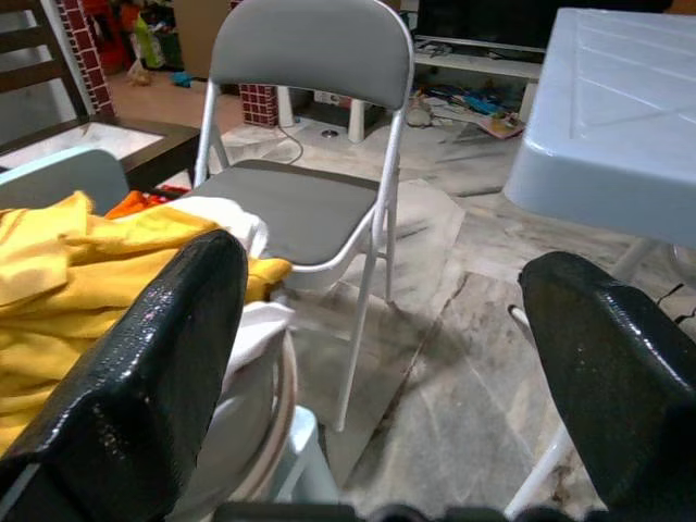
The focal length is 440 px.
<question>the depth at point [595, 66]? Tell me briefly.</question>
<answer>Maybe 48 cm.</answer>
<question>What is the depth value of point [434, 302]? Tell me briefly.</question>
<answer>125 cm from the camera.</answer>
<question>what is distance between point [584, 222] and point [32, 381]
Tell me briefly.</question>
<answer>Roughly 36 cm.</answer>
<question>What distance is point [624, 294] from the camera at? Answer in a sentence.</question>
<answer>I'd estimate 7 cm.</answer>
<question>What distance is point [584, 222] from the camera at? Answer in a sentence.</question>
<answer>It's about 28 cm away.</answer>
